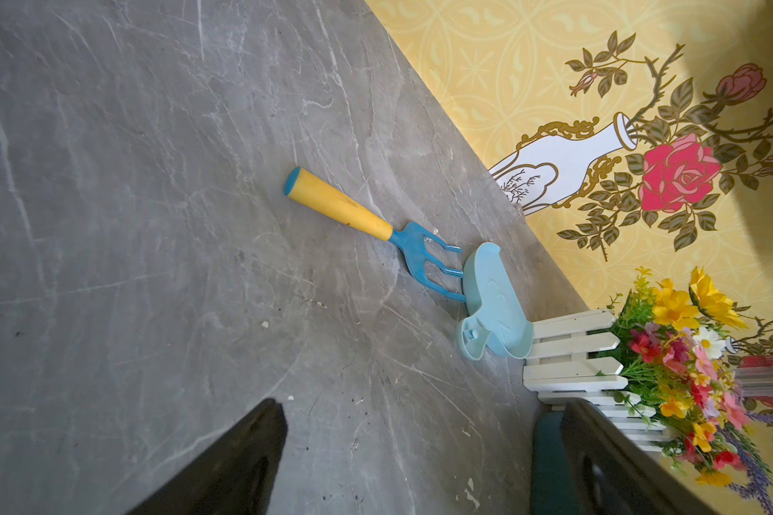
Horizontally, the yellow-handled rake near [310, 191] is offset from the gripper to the left.
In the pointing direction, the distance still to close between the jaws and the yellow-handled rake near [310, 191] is 17.0cm.
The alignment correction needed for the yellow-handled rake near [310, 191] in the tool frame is 8.8cm left and 2.1cm up.
